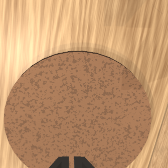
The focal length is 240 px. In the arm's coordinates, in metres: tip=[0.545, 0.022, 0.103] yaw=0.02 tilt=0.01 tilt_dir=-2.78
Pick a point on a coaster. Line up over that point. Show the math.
Coaster: at (77, 113)
Going straight down, the gripper lands at: (71, 119)
Error right in the picture ≈ 0.004 m
Error up in the picture ≈ 0.005 m
Picture right, in the arm's axes = (cos(yaw), sin(yaw)) = (cos(0.02), sin(0.02)) = (1.000, 0.020)
Picture up, in the arm's axes = (-sin(yaw), cos(yaw)) = (-0.020, 1.000)
Move = error right · picture right + error up · picture up = 0.004 · (1.000, 0.020) + 0.005 · (-0.020, 1.000) = (0.004, 0.005) m
Goal = tip + move = (0.545, 0.022) + (0.004, 0.005) = (0.549, 0.027) m
Distance to move = √(0.004² + 0.005²) = 0.006 m
Already lined up (within 0.02 m)? 0.006 < 0.02, so yes
